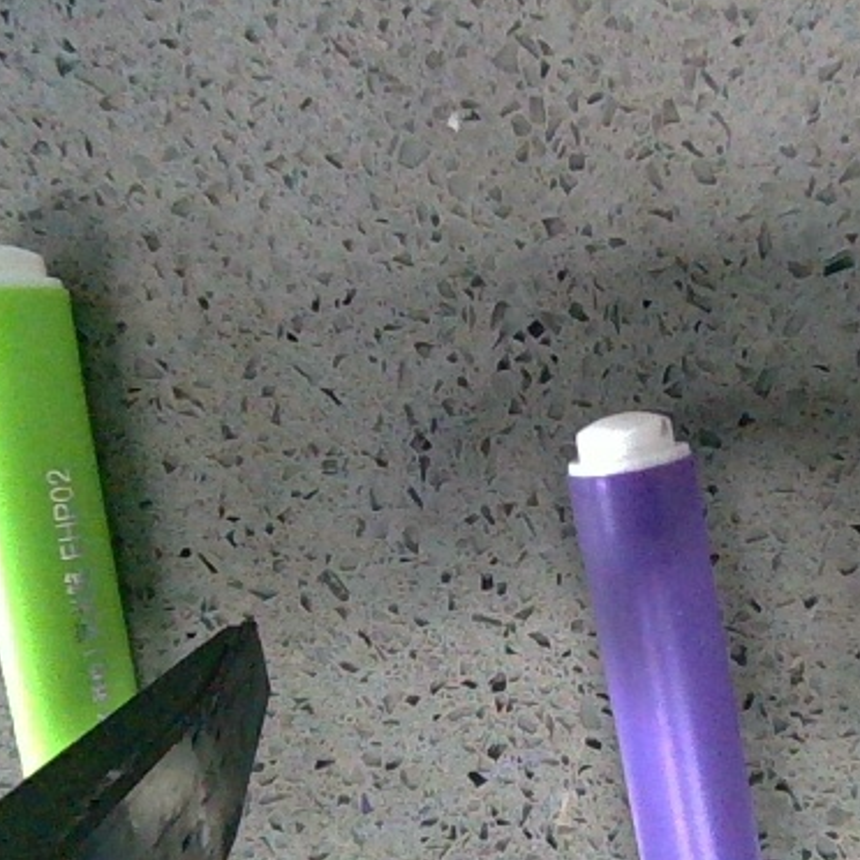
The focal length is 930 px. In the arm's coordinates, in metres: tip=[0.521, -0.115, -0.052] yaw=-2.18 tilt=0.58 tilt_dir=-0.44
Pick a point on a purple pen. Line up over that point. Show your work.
Purple pen: at (669, 690)
Where the gripper would land: (622, 649)
Error right in the image ≈ 0.006 m
Error up in the image ≈ -0.005 m
Image right, in the arm's axes = (cos(yaw), sin(yaw)) = (cos(-2.18), sin(-2.18)) = (-0.572, -0.820)
Image up, in the arm's axes = (-sin(yaw), cos(yaw)) = (0.820, -0.572)
Move = error right × image right + error up × image up = 0.006 × (-0.572, -0.820) + (-0.005) × (0.820, -0.572) = (-0.008, -0.002) m
New position = tip + move = (0.521, -0.115) + (-0.008, -0.002) = (0.513, -0.117) m
Distance to move = √((-0.008)² + (-0.002)²) = 0.008 m
Lined up before moving (within 0.02 m)? 0.008 < 0.02, so yes
